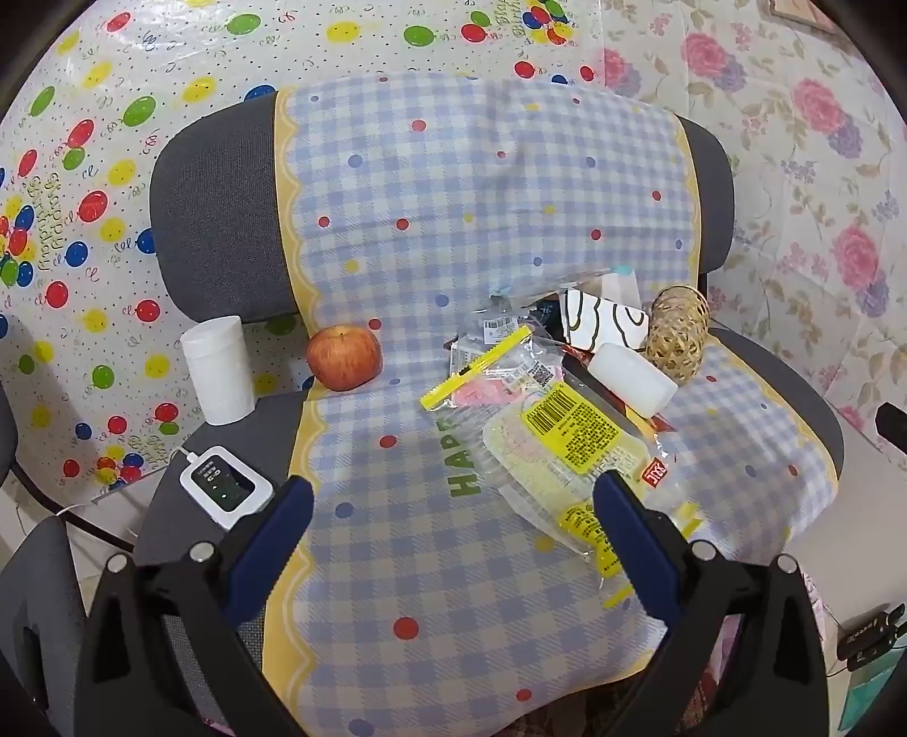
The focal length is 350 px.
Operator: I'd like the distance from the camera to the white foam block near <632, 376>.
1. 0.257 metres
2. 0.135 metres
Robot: 1. 0.257 metres
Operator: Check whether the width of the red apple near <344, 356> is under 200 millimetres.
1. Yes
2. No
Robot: 1. Yes
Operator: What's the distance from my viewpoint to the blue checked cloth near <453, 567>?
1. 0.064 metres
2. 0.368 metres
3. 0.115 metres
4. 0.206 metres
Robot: 4. 0.206 metres
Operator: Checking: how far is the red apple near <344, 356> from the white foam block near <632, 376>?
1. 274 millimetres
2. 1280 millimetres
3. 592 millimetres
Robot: 1. 274 millimetres
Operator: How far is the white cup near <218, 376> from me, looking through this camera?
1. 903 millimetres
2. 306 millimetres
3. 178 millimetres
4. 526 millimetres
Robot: 2. 306 millimetres
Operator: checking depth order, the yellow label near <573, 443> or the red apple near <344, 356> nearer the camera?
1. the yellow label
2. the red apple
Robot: 1. the yellow label
